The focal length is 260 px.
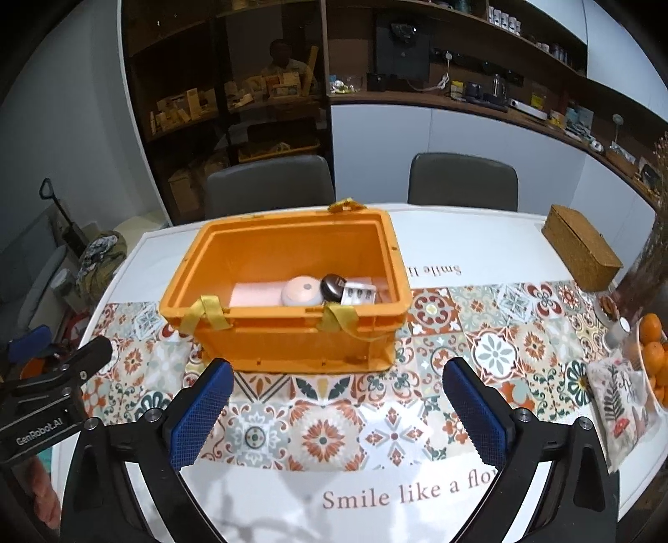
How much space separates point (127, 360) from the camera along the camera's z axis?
1.182 ft

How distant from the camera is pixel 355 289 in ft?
1.257

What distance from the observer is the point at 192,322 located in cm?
25.2

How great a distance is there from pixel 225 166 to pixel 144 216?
0.777m

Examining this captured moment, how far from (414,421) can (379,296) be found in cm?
18.8

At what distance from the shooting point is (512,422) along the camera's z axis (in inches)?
2.50

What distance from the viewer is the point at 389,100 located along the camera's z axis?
0.748 meters

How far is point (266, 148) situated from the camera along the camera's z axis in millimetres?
1056

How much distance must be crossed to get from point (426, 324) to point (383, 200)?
79.0cm

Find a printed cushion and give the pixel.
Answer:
[622,401]

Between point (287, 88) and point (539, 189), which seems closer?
point (287, 88)

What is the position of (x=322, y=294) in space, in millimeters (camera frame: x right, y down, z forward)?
(-24, 10, 400)

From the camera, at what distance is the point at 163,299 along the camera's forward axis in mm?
267

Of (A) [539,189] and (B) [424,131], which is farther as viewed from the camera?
(A) [539,189]

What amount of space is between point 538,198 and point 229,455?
169.6 centimetres

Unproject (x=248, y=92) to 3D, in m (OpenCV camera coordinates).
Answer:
(-0.416, -0.909, 0.887)

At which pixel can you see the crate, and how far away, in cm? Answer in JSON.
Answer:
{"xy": [292, 342], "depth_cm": 30.8}

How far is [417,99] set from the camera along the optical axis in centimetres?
75.9

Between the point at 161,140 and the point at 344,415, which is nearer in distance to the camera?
the point at 344,415
